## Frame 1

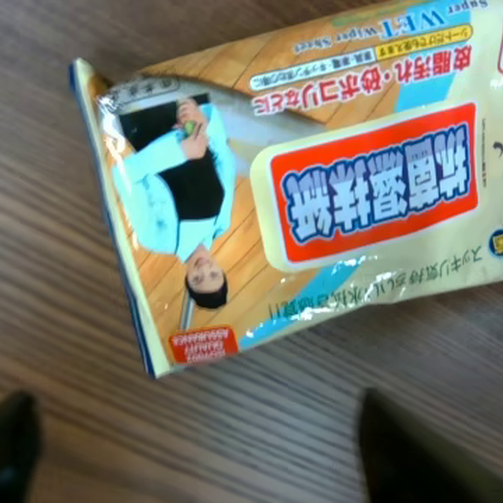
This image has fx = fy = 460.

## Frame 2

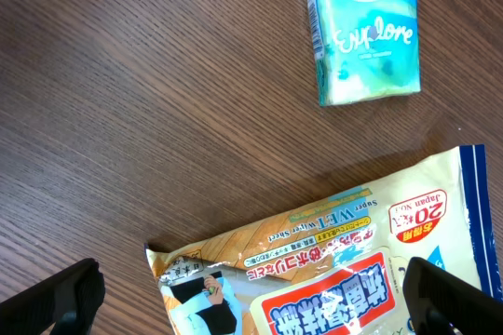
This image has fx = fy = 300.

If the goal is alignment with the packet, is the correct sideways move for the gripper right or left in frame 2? right
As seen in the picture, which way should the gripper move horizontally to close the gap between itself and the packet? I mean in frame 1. right
